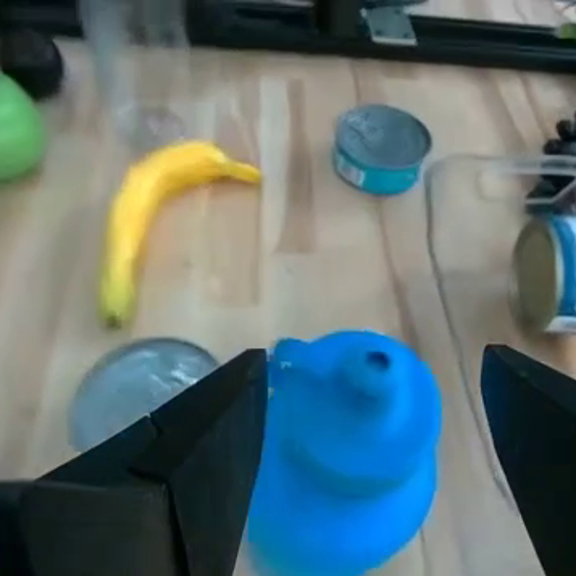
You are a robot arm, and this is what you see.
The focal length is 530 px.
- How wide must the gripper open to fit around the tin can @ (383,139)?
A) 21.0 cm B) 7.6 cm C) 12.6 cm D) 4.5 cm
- B
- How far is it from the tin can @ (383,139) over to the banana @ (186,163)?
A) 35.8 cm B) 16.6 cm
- B
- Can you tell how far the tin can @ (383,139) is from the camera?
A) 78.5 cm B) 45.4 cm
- B
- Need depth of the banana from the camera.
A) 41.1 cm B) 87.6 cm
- A
